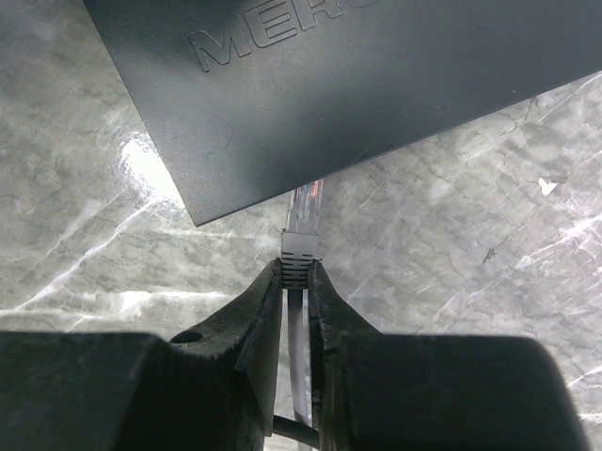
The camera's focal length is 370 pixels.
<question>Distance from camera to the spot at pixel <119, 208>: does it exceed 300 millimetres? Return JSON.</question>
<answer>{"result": false}</answer>
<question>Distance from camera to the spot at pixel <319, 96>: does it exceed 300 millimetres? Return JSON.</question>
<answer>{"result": false}</answer>
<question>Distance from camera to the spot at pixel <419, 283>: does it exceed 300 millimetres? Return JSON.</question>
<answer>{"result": false}</answer>
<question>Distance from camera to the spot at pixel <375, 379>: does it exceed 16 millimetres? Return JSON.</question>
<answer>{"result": true}</answer>
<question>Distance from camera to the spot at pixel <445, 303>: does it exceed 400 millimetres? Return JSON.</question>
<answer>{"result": false}</answer>
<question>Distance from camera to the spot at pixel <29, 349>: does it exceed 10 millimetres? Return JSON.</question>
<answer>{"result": true}</answer>
